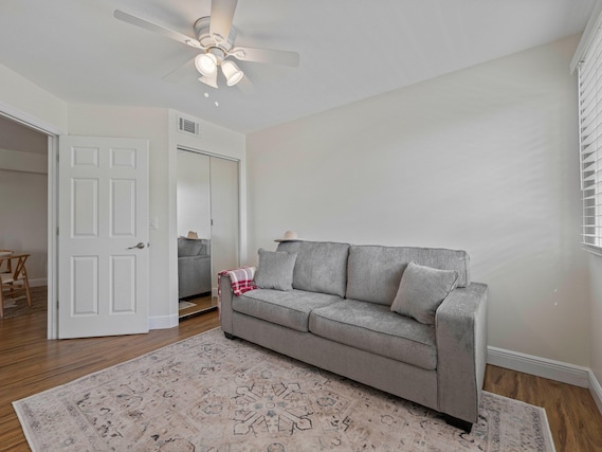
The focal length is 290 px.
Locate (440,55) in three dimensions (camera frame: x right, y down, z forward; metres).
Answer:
(1.12, -1.36, 2.27)

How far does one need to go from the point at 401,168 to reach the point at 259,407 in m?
2.36

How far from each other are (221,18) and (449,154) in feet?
6.82

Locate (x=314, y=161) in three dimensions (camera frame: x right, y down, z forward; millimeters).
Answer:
(174, -793, 3509)

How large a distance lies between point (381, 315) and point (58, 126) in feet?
12.0

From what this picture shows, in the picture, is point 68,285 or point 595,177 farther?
point 68,285

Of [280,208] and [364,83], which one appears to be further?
[280,208]

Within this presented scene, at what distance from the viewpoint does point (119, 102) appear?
314 cm

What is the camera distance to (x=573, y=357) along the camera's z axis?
2027mm

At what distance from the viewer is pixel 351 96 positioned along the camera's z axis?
3.03m

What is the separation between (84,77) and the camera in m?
2.59

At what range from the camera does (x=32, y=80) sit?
8.69 feet

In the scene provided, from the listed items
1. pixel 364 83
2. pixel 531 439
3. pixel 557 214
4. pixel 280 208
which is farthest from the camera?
pixel 280 208

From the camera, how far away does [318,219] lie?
3470 mm

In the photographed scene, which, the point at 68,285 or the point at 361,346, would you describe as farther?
the point at 68,285

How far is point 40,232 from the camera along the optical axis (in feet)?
18.3

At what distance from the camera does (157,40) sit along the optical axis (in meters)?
2.08

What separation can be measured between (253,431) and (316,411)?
401mm

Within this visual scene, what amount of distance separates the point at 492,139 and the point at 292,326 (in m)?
2.25

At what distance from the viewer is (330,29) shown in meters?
1.95

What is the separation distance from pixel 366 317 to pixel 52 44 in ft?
9.97

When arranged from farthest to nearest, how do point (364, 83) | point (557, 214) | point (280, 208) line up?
point (280, 208)
point (364, 83)
point (557, 214)

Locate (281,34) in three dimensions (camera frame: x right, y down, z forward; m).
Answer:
(-0.13, -1.34, 2.00)
